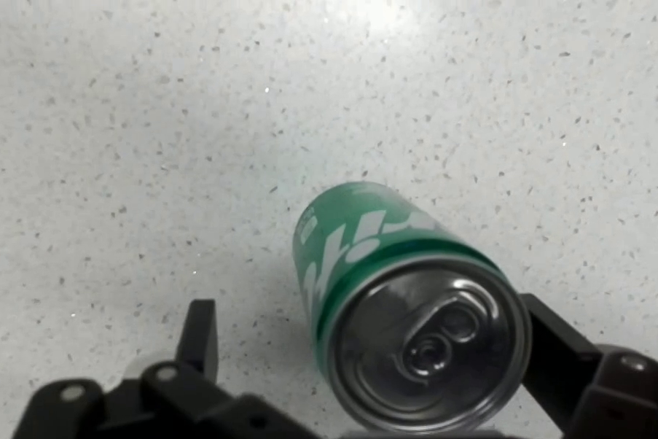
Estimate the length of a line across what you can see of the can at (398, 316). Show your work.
Real size ≈ 5.6 cm
Opposite edges: (339, 400), (456, 236)
Size in the image = √((456 − 339)² + (400 − 236)²) = 201 px
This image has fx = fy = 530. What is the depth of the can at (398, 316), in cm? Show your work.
Distance = focal length × real size / size in the image = 530 × 5.6 / 201 = 14.8 cm
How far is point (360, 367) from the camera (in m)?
0.149
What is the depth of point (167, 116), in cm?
21.9
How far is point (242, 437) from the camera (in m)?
0.089
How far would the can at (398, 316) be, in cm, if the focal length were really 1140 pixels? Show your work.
Distance = focal length × real size / size in the image = 1140 × 5.6 / 201 = 31.8 cm
